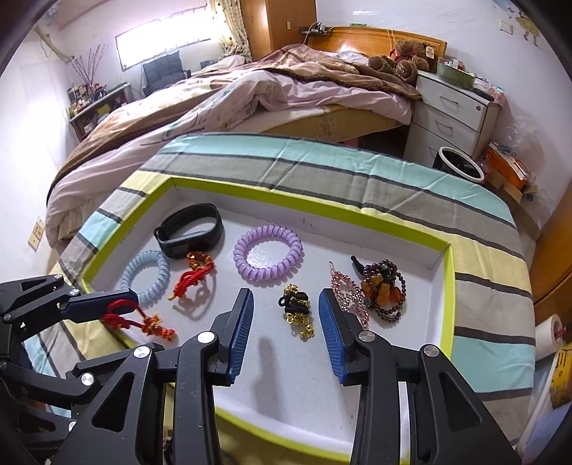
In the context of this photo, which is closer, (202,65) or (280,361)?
(280,361)

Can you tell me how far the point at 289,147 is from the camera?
28.1 cm

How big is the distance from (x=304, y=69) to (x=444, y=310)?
1020 mm

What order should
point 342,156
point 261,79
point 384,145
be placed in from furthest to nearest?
point 384,145, point 261,79, point 342,156

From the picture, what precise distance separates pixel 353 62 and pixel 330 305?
57.22 inches

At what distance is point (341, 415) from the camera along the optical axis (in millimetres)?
98

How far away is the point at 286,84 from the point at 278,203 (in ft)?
2.392

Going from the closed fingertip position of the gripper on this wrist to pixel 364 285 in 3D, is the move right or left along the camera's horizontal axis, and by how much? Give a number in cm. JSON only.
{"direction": "right", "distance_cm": 5.1}

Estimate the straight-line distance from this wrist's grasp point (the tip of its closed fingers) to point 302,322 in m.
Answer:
0.021

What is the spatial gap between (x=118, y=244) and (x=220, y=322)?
16.5cm

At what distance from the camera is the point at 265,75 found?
0.591m

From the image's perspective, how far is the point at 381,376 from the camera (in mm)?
56

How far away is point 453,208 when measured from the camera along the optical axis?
0.193m

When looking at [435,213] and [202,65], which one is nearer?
[435,213]

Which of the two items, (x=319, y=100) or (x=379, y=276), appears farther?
(x=319, y=100)

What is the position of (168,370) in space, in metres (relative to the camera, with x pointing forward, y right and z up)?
(0.063, -0.043, -0.048)

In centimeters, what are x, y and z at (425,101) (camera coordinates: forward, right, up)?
(75.6, 69.9, 68.1)

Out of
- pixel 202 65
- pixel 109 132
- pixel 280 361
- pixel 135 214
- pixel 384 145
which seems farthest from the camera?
pixel 202 65

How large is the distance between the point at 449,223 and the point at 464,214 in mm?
34

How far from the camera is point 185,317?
0.147 m

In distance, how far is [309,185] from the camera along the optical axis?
0.757 ft

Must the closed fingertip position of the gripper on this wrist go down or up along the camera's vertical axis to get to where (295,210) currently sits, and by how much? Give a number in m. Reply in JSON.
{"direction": "up", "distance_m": 0.060}

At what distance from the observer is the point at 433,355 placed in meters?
0.061

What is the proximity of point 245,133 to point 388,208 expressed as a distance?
0.245 metres

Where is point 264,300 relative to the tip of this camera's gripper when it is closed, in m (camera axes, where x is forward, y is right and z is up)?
(0.023, -0.015, -0.006)

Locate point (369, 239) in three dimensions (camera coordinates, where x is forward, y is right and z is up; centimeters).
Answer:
(16.3, 6.7, 0.1)

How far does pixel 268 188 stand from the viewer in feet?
0.767
